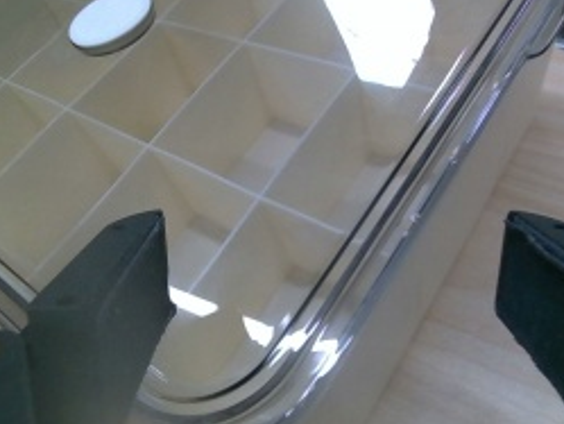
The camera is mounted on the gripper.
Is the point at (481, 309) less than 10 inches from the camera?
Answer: yes
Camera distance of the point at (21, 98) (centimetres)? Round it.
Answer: It's about 25 centimetres away.
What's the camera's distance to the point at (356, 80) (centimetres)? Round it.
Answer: About 19 centimetres.
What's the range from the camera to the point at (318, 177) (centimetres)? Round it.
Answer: Looks like 19 centimetres.
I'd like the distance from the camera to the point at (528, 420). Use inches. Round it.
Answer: 6 inches.
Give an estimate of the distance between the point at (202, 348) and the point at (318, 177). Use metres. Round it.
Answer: Estimated: 0.08 metres.
